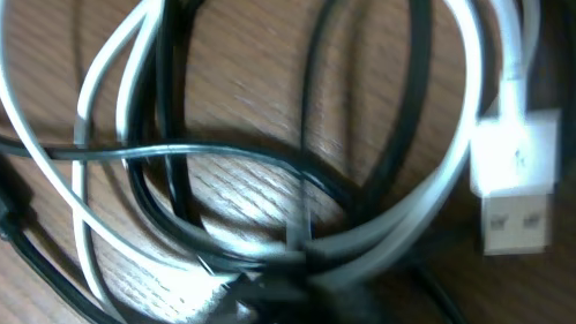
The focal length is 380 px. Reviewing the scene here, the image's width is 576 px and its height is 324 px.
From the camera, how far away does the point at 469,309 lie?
91mm

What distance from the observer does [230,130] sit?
0.10 meters

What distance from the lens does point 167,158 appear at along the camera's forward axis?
10.7cm

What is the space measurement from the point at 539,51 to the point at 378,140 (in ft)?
0.13

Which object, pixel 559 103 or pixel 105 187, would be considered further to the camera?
pixel 105 187

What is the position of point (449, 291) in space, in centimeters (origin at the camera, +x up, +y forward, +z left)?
(-3.2, 9.2, -4.0)

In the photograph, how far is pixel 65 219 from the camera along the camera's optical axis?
0.386 ft

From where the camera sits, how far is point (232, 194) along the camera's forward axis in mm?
104

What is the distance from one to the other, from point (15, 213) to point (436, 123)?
130 mm

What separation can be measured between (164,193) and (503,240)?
0.09 meters

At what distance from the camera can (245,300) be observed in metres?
0.08

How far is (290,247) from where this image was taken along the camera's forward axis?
10.0 centimetres

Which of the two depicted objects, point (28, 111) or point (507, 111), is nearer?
point (507, 111)

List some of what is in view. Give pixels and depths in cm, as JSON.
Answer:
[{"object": "white USB plug", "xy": [518, 180], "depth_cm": 8.5}]

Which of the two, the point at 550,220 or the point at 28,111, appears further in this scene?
the point at 28,111

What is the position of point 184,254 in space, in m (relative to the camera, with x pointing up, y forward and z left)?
(-0.027, 0.108, 0.030)

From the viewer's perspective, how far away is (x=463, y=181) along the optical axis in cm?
9.0

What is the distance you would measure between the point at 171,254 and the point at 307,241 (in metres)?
0.04
